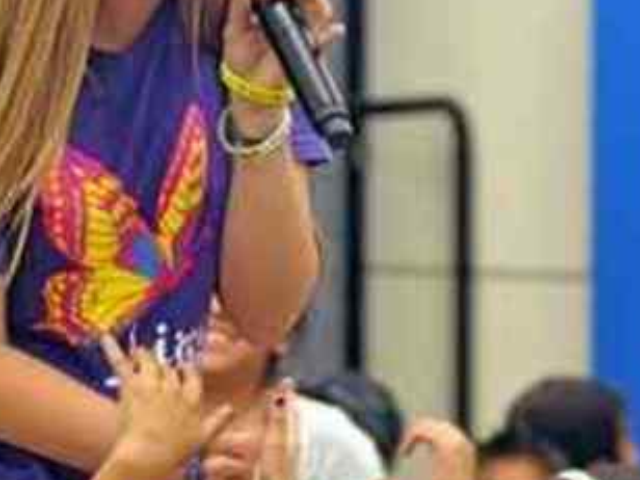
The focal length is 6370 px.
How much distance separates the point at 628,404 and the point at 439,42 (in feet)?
3.45

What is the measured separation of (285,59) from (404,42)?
732 cm

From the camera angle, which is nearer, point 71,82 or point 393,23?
point 71,82

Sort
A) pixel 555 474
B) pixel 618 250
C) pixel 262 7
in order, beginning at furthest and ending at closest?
pixel 618 250 → pixel 555 474 → pixel 262 7

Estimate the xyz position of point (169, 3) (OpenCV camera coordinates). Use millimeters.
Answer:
(-165, -260, 6986)

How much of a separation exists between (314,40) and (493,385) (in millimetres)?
7194

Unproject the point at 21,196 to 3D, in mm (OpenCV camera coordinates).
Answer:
(-313, -46, 6692)

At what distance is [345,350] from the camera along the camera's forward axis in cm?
1405

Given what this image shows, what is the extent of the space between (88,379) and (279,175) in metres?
0.30

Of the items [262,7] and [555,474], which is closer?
[262,7]

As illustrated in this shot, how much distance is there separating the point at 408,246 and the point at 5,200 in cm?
733

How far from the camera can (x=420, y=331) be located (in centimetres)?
1400

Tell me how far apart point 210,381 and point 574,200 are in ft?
14.9

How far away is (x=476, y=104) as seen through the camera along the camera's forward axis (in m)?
13.8

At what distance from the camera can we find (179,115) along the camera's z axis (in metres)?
6.92

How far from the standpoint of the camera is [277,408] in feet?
23.8

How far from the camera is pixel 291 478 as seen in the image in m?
7.16

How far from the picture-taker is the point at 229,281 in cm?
701

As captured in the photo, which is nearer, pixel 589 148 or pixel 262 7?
pixel 262 7

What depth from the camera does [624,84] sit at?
1338 centimetres

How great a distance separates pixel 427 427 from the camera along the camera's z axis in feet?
26.2

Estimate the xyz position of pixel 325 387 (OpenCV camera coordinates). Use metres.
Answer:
(0.01, 0.27, 11.48)

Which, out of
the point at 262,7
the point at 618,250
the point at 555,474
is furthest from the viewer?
the point at 618,250
